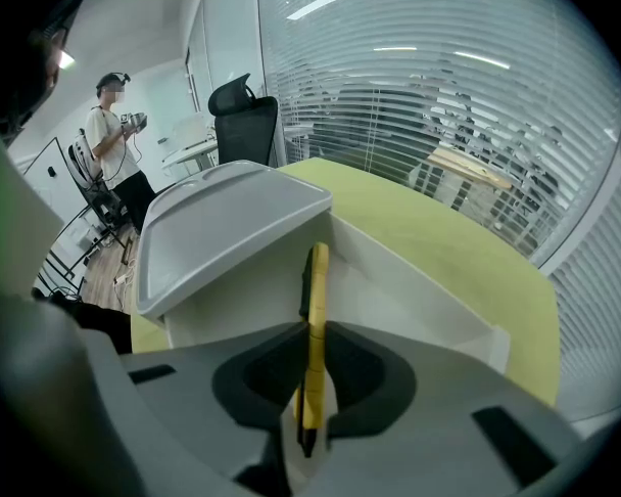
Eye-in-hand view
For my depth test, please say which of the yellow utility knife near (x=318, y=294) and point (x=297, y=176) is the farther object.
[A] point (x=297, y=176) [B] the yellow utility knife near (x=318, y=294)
[A] point (x=297, y=176)

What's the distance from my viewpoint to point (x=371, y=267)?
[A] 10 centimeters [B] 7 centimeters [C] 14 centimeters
[C] 14 centimeters

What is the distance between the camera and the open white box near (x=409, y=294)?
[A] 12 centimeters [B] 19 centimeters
[A] 12 centimeters

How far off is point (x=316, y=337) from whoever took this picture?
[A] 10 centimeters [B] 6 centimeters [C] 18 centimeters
[A] 10 centimeters

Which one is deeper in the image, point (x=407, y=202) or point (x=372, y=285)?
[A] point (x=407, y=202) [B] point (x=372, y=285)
[A] point (x=407, y=202)

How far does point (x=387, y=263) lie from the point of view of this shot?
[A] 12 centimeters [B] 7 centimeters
[A] 12 centimeters

